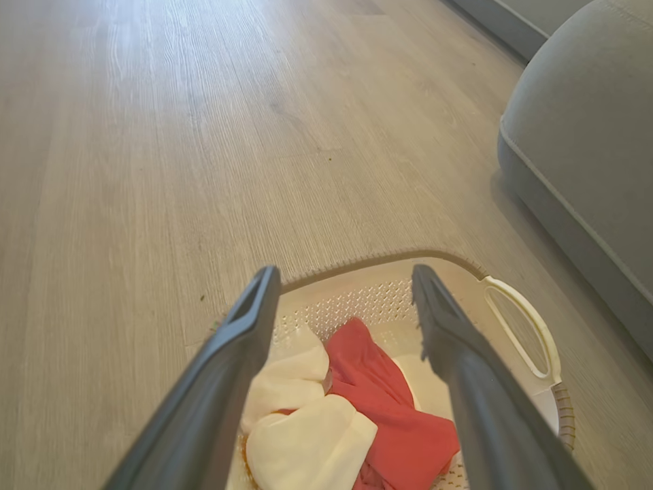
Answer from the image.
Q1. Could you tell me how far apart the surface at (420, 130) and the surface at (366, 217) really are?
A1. 11.6 inches.

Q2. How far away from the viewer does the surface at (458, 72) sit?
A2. 34.8 inches.

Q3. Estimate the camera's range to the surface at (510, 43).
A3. 37.7 inches.

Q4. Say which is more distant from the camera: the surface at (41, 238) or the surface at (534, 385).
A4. The surface at (41, 238).

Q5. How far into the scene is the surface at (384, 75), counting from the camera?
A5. 33.2 inches.

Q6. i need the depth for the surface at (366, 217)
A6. 22.6 inches.

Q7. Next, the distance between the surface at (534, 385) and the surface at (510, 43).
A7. 42.2 inches.

